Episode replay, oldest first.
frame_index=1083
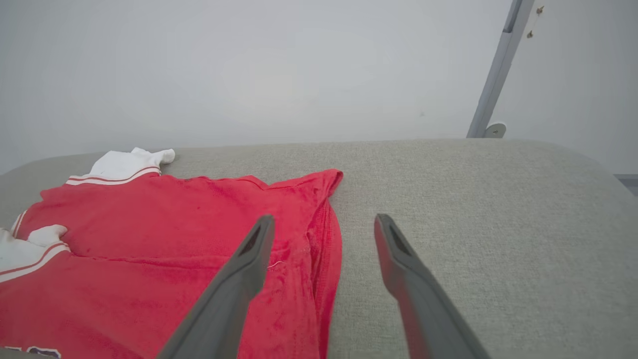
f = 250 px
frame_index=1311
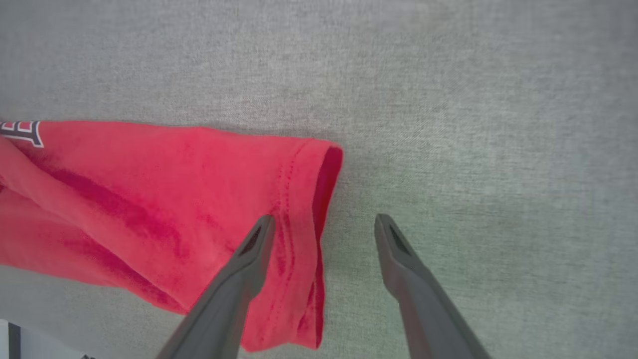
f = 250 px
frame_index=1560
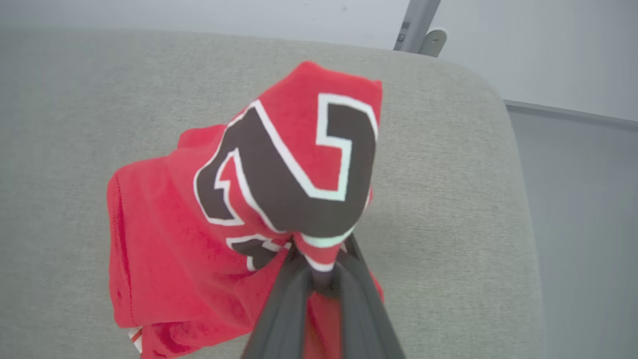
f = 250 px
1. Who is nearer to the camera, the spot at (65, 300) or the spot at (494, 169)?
It's the spot at (65, 300).
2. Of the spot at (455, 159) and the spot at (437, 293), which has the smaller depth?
The spot at (437, 293), I think.
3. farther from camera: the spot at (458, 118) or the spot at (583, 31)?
the spot at (583, 31)
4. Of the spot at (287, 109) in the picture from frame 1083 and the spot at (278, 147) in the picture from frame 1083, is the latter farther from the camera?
nope
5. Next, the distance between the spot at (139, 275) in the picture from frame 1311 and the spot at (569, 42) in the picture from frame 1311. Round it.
Roughly 11 in.
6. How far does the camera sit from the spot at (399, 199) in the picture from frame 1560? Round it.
Looks like 10 in.
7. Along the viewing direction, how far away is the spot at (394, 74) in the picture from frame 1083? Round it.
I'd estimate 18 in.
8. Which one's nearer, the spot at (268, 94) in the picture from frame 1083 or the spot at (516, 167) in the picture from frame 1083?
The spot at (516, 167) in the picture from frame 1083, I think.
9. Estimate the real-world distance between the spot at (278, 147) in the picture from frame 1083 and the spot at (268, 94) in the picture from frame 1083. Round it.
Close to 7 in.
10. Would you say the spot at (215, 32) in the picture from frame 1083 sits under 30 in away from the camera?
yep
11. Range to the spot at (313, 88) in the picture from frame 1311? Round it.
Approximately 5 in.
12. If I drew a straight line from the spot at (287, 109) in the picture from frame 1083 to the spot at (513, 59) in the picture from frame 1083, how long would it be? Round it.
Around 18 in, point to point.
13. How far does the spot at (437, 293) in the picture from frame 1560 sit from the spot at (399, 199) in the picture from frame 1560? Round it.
I get 4 in.
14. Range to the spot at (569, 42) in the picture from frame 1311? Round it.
I'd say 4 in.
